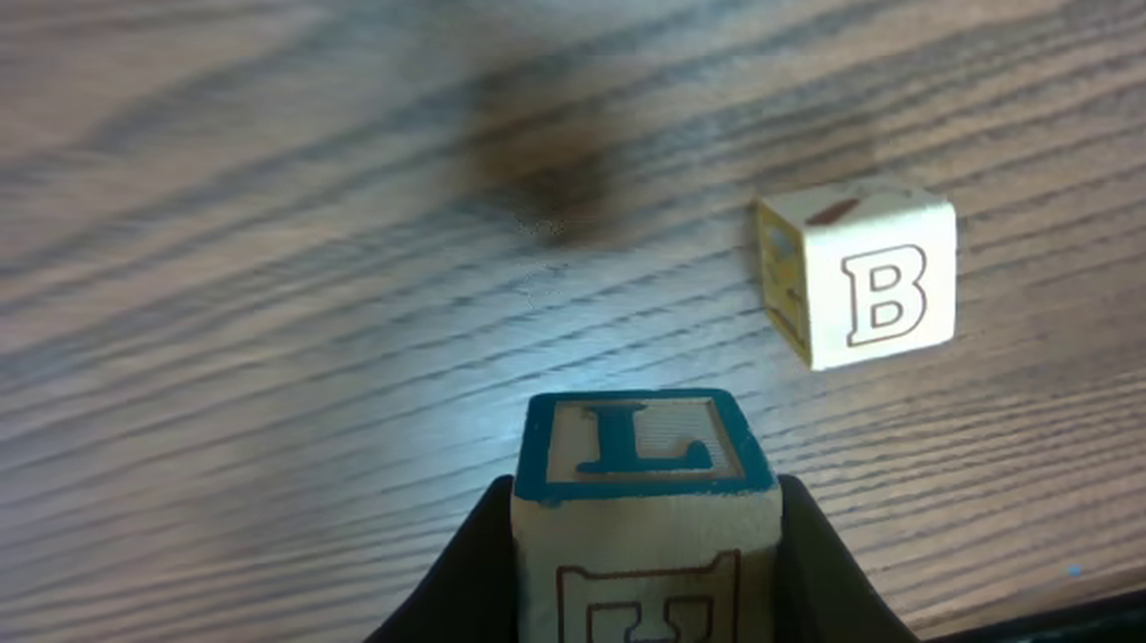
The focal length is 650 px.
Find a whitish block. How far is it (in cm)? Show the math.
Location: (646, 495)
Edge pixels: (513, 515), (779, 515)
Span in the image = 779 - 513 = 266 px
True span ~ 3.0 cm
Depth = focal length * true span / span in the image = 650 * 3.0 / 266 = 7.3 cm
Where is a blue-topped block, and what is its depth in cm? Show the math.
Location: (624, 443)
Edge pixels: (523, 448), (753, 438)
Span in the image = sqrt((753 - 523)**2 + (448 - 438)**2) = 230 px
True span ~ 3.1 cm
Depth = focal length * true span / span in the image = 650 * 3.1 / 230 = 8.8 cm
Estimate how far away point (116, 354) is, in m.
0.138
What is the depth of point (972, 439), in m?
0.178
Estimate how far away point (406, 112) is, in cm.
12.9
